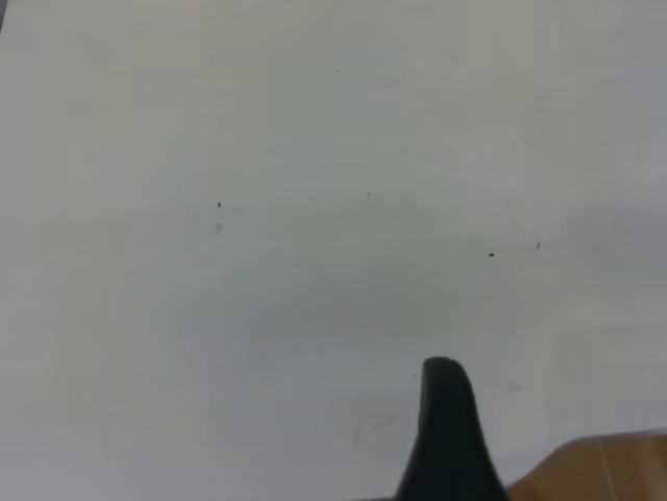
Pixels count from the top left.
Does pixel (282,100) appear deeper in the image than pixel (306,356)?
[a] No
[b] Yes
[b] Yes
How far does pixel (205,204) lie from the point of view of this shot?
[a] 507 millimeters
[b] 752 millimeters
[a] 507 millimeters
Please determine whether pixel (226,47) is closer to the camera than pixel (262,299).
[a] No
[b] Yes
[a] No
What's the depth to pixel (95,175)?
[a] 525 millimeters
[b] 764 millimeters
[a] 525 millimeters
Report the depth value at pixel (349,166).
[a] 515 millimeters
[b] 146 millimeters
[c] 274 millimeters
[a] 515 millimeters
